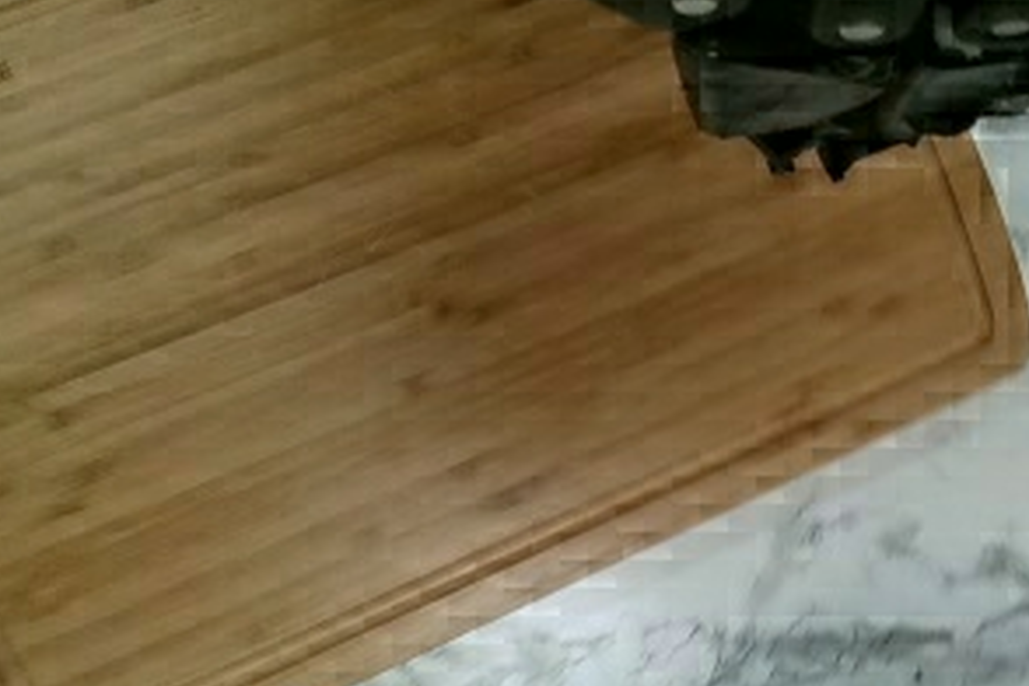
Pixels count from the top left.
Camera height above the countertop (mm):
415
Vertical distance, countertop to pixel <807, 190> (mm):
17
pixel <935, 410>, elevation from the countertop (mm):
19
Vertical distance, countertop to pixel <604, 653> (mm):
0
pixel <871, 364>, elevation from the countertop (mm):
20
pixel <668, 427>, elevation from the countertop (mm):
18
